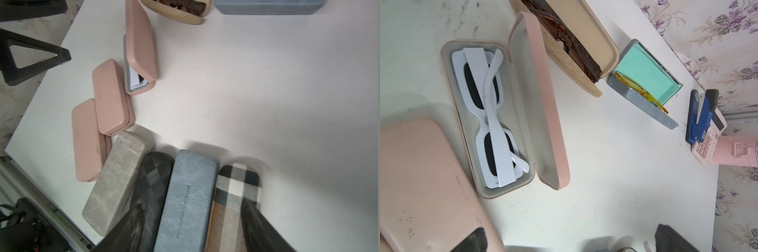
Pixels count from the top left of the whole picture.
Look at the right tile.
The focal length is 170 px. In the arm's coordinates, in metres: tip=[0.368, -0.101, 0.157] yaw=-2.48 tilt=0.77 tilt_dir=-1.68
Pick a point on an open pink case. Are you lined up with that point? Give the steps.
Open pink case: pixel (543, 104)
Where the gripper would land if lowered straight down: (509, 186)
Error right in the image ≈ 0.014 m
Error up in the image ≈ 0.083 m
Image right, in the arm's axes = (cos(yaw), sin(yaw)) = (cos(-2.48), sin(-2.48)) = (-0.789, -0.614)
Image up, in the arm's axes = (-sin(yaw), cos(yaw)) = (0.614, -0.789)
Move = error right × image right + error up × image up = 0.014 × (-0.789, -0.614) + 0.083 × (0.614, -0.789) = (0.040, -0.074) m
New position = tip + move = (0.368, -0.101) + (0.040, -0.074) = (0.408, -0.175) m
Distance to move = √(0.040² + (-0.074)²) = 0.084 m
Lined up (within 0.02 m)? 0.084 ≥ 0.02, so no
